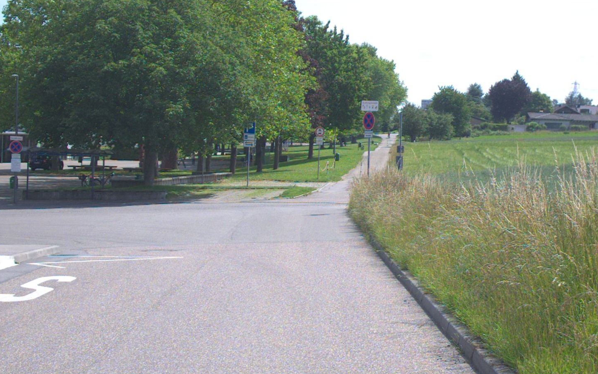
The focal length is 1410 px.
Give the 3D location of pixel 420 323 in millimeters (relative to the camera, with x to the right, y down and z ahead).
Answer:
(1214, 1349, 14055)

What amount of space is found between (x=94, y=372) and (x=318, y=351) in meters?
2.13

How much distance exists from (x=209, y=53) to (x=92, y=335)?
53376 millimetres

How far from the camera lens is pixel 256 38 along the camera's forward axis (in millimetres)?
69663

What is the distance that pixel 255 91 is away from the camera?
219 ft

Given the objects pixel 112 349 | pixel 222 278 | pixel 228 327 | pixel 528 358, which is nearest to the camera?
pixel 528 358

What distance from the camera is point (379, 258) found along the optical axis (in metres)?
24.3

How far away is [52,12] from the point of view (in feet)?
262

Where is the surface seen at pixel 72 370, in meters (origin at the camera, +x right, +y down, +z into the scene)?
(-1.71, 1.37, 10.69)

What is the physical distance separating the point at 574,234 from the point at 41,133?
61.9 m

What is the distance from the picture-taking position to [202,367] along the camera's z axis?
10882 mm

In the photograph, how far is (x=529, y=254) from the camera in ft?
34.4

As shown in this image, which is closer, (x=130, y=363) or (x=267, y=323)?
(x=130, y=363)

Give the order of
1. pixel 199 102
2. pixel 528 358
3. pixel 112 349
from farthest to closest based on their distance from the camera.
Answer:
pixel 199 102
pixel 112 349
pixel 528 358

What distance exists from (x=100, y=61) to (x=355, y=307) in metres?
52.5

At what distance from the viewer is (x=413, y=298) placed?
16.7 meters

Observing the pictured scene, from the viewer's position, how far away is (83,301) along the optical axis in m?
16.0

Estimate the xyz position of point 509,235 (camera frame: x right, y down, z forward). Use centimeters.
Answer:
(182, 42, 1215)

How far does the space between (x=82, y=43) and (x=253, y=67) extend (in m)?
8.54

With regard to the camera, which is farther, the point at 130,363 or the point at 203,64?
the point at 203,64

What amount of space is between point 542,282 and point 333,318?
189 inches

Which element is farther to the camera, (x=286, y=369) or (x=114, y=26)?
(x=114, y=26)

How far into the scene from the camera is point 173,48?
216ft
